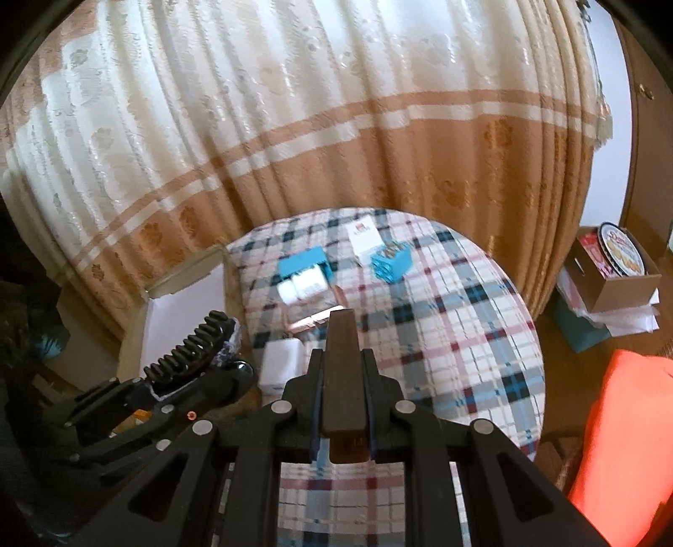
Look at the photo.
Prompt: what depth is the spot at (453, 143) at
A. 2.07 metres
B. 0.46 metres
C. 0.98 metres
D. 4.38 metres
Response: B

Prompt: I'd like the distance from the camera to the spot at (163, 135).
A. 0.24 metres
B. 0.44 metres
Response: B

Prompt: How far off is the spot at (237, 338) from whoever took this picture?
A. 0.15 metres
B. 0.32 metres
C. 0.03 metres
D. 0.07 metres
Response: A

